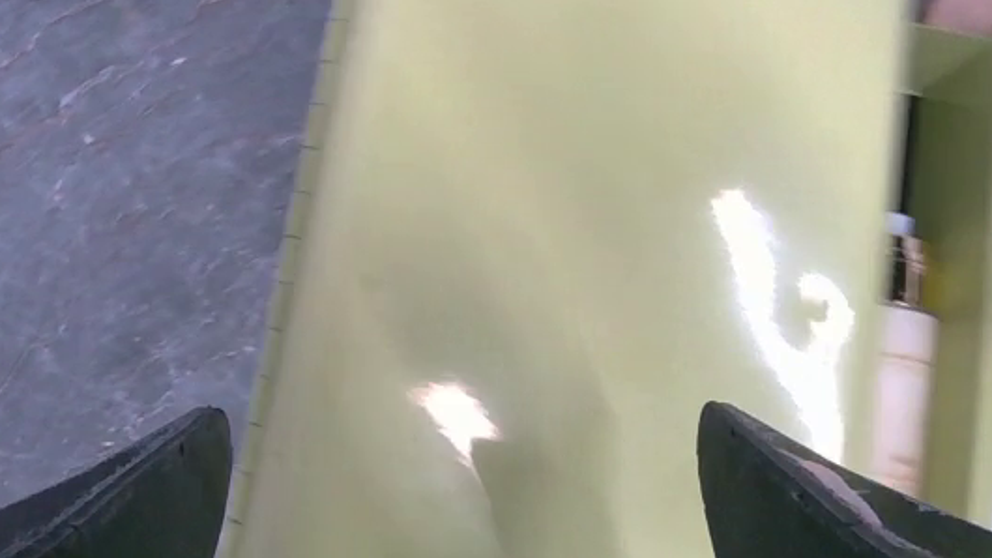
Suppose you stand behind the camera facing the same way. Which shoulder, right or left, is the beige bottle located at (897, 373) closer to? right
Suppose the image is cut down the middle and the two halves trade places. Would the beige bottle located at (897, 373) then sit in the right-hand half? no
